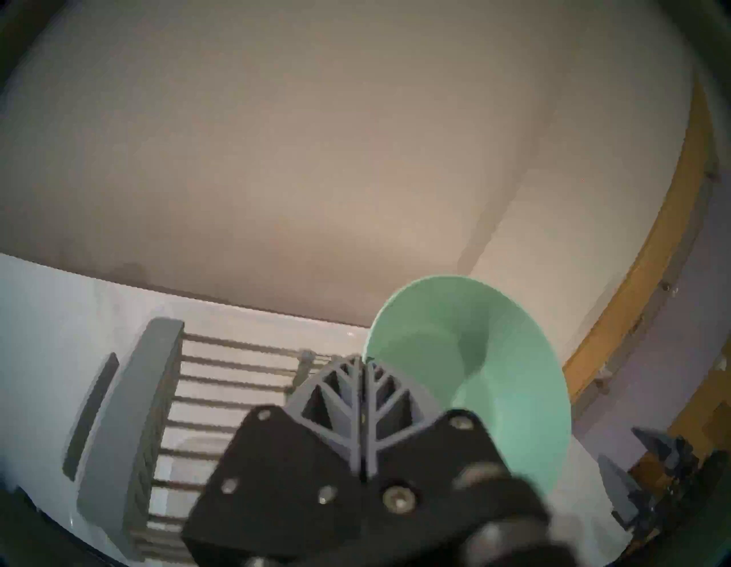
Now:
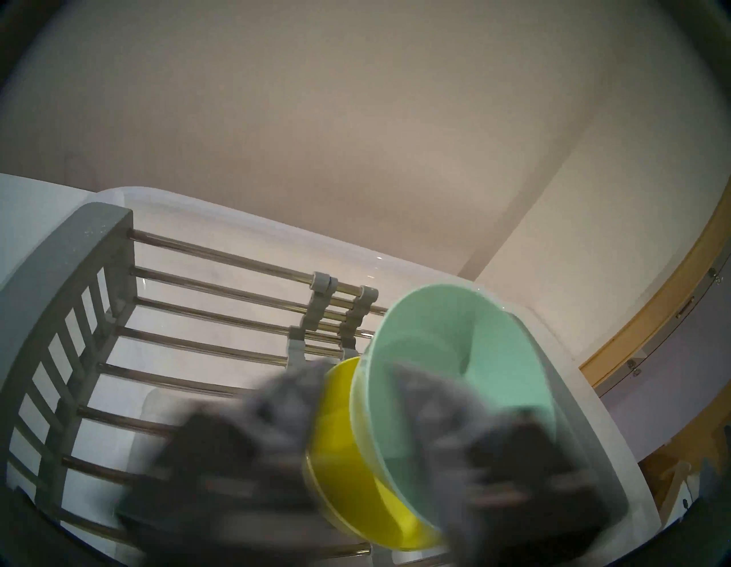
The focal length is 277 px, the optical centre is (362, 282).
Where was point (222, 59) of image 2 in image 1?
[206, 159]
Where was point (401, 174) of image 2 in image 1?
[363, 243]
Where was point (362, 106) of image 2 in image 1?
[326, 192]
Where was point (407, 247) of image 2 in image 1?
[376, 302]
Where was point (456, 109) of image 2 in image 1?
[403, 188]
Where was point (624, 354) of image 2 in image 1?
[584, 377]
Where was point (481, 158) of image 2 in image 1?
[429, 223]
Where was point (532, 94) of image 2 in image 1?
[467, 165]
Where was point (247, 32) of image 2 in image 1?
[226, 136]
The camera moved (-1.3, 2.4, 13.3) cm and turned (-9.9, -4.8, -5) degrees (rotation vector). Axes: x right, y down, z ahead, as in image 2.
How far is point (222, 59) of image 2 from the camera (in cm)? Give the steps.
Same point in image 1: (206, 159)
Lens distortion: too large to triangulate
Depth by eye ≈ 58.2 cm
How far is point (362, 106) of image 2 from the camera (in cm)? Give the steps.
Same point in image 1: (326, 192)
Lens distortion: too large to triangulate
Depth by eye ≈ 73.5 cm
